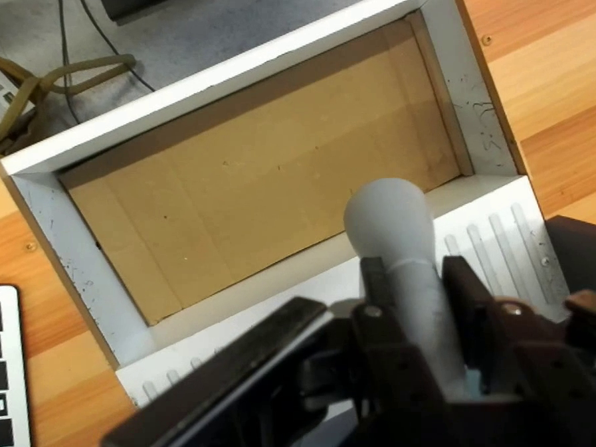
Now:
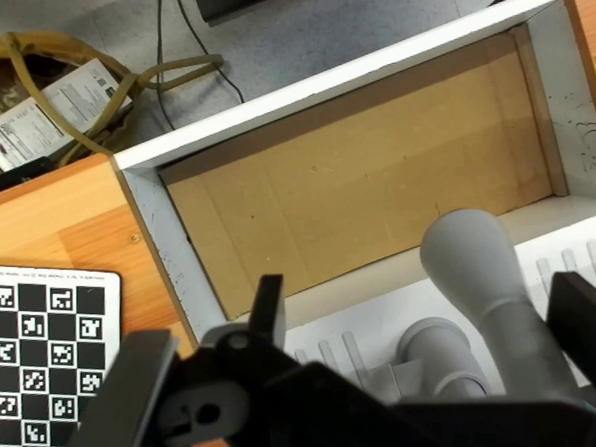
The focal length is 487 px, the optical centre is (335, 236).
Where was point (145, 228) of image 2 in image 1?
[43, 235]
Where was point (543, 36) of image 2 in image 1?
[435, 22]
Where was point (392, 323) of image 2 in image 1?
hidden
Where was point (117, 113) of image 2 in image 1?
[19, 120]
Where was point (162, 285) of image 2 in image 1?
[66, 294]
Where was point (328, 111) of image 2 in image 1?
[234, 104]
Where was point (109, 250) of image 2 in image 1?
[2, 261]
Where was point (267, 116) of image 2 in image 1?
[167, 112]
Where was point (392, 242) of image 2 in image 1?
[311, 232]
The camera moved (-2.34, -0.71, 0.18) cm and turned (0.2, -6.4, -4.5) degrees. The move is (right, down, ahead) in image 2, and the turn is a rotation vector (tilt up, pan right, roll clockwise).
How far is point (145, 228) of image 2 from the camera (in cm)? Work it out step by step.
Match in image 1: (43, 235)
Lens distortion: small
Without the rotation = (43, 235) rotated by (-0.2, 6.4, 4.5) degrees = (113, 217)
Parallax in x = 113 - 145 = -32 px
Pixels from centre = 113 - 335 = -222 px
Depth = (focal length * move right - pixels from centre * move ahead) / parallax = (487 * (-2.34) - (-222) * 0.18) / (-32) = (-1139.58 - (-39.96)) / (-32) = -1099.62 / (-32) = 34.4 cm
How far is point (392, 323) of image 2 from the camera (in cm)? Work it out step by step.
Match in image 1: hidden, so can't triangulate
Estimated depth ≈ 34.4 cm
